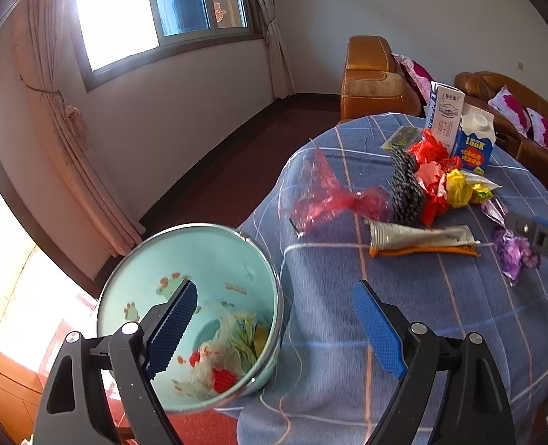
**What's the extra depth of pixel [260, 56] beyond pixel [135, 162], in millimetres? A rough figure will do. Answer in JSON.**
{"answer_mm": 797}

**Depth reading at pixel [382, 382], in millimetres? A rough figure will do. Answer in JSON.**
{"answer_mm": 117}

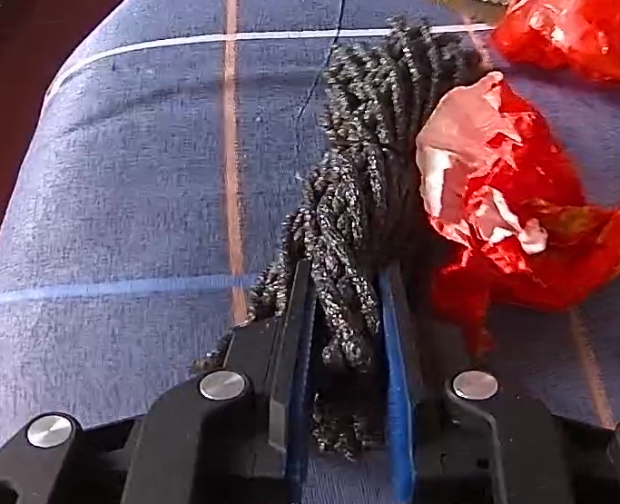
**What's the extra depth of pixel [390, 236] beyond pixel [584, 443], in millimetres? A rough figure will do. Answer in JSON.**
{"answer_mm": 52}

**Depth reading at pixel [211, 288], in millimetres? A rough figure will do. Answer in JSON.**
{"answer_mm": 153}

